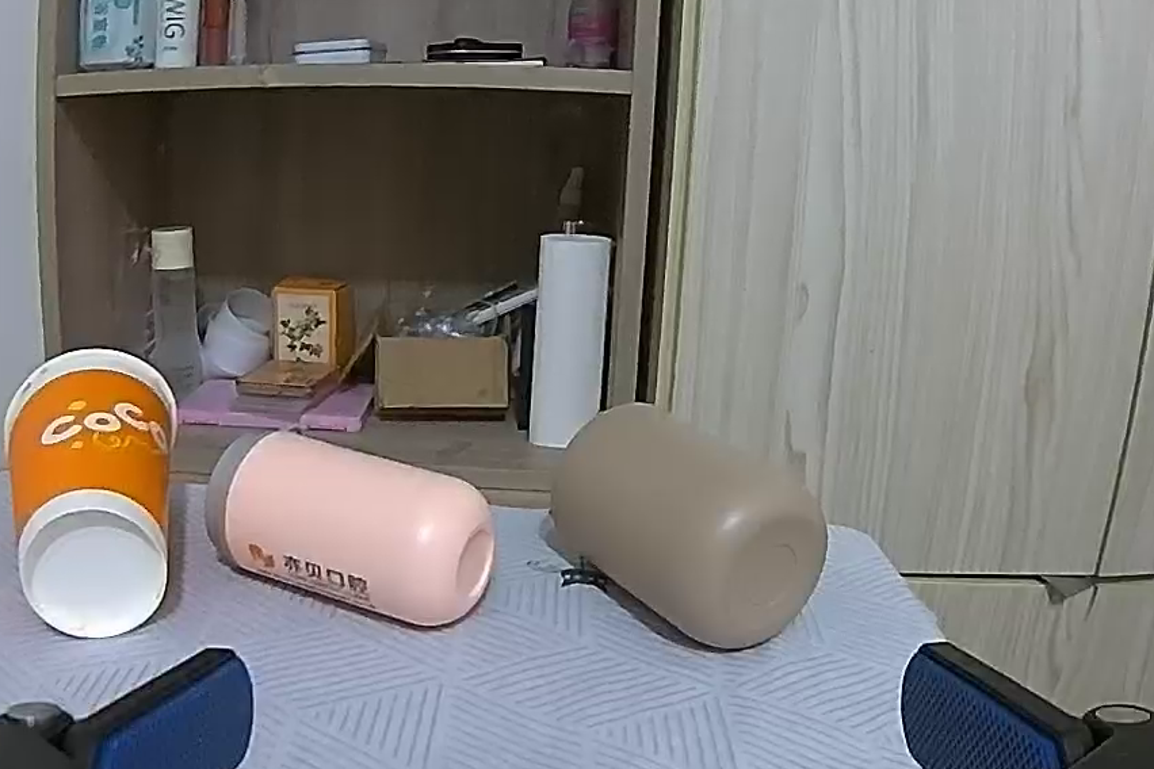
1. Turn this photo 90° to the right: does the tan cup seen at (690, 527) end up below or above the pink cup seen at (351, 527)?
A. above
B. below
B.
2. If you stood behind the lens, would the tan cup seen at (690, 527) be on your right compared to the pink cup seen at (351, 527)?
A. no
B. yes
B.
